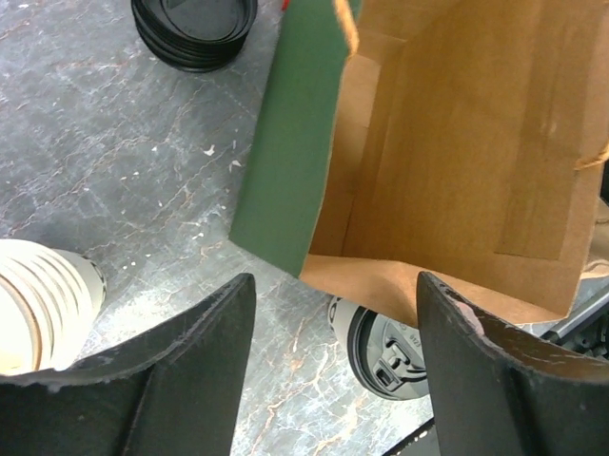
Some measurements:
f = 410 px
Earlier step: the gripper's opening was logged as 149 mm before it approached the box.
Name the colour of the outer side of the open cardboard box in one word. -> Green
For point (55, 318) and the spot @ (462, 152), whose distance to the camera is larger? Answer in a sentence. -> Comparing the spot @ (462, 152) and point (55, 318), the more distant object is the spot @ (462, 152).
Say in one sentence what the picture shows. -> Two dark gripper fingers are at an open, empty-looking cardboard box above a grey marbled surface, with stacks of lids and cups around it.
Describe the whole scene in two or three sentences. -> An open cardboard box with a brown interior is tilted beside the dark fingers of a gripper. Below it is a grey, marble-patterned surface with a stack of black lids at the top, a stack of pale round items at the left, and a cup with a dark grey lid lying on its side near the gripper. Part of a dark object is visible at the right edge.
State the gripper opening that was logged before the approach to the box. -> The logged gripper opening was 149 mm.
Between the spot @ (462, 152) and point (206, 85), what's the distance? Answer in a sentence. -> The distance separating the spot @ (462, 152) and point (206, 85) is roughly 0.244 m.
